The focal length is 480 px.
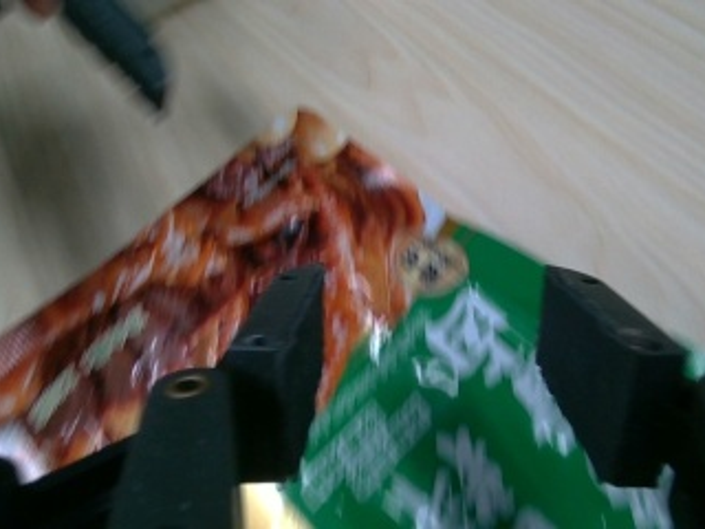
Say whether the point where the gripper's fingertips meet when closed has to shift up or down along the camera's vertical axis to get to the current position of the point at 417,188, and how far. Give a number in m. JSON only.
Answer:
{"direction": "up", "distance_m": 0.035}

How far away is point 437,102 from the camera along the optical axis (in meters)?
0.20

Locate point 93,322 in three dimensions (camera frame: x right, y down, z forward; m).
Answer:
(-0.087, 0.020, 0.168)

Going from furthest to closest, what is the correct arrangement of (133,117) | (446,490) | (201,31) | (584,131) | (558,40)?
1. (201,31)
2. (133,117)
3. (558,40)
4. (584,131)
5. (446,490)

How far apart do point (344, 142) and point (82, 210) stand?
0.11 metres

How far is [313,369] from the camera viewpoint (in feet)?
0.30

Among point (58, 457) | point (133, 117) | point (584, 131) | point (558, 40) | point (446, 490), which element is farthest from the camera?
point (133, 117)

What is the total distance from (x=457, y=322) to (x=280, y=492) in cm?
6.6

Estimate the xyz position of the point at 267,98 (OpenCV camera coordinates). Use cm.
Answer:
(-3.9, -7.8, 22.6)

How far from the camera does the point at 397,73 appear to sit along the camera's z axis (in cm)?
21.8

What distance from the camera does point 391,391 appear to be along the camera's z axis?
13.2cm

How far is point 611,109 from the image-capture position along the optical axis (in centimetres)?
18.4

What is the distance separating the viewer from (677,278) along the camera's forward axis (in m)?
0.14

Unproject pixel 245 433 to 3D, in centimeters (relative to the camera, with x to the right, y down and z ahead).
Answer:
(-1.6, 2.6, 7.4)

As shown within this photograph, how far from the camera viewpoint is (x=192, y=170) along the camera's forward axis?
0.686 ft

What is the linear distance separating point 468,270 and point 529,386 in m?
0.04

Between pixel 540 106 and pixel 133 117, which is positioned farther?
pixel 133 117

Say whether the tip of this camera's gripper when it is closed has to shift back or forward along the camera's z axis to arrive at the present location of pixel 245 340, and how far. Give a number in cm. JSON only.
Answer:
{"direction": "back", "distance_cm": 3.6}

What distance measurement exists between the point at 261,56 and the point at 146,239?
11.6cm

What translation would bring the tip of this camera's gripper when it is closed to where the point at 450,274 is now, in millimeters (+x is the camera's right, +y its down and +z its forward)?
(15, -3, 38)

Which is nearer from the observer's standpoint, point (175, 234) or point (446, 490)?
point (446, 490)

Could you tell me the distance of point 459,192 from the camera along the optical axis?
0.579ft

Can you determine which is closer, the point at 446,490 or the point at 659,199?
the point at 446,490

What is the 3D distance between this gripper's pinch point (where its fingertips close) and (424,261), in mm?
45

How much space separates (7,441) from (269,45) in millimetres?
203

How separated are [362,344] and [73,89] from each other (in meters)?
0.22

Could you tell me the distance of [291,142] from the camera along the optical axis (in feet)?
0.67
